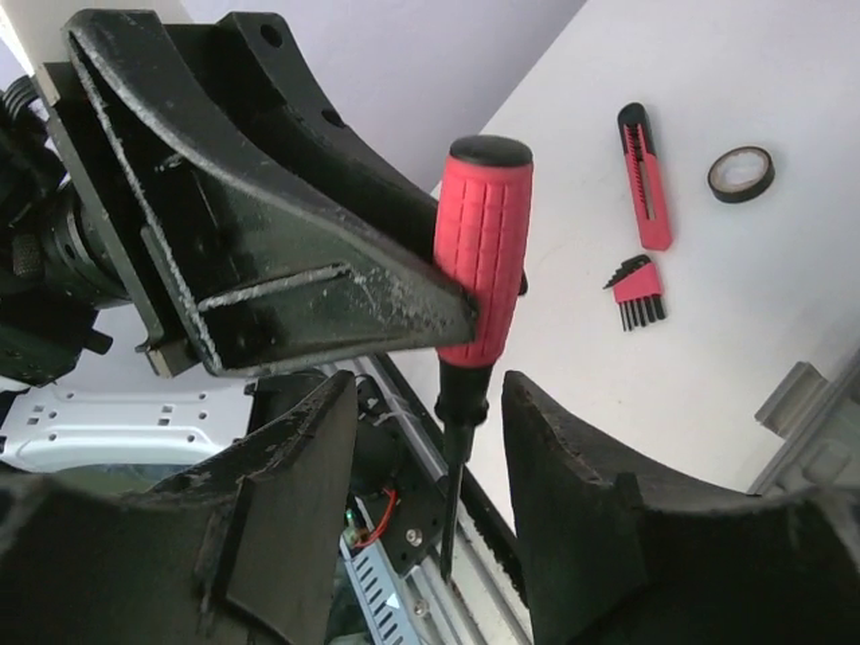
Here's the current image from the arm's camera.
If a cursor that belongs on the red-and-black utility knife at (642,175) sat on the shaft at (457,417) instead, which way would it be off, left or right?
left
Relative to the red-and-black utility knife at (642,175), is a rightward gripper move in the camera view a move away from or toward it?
toward
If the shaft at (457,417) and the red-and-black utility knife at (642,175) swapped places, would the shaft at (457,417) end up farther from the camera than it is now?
yes
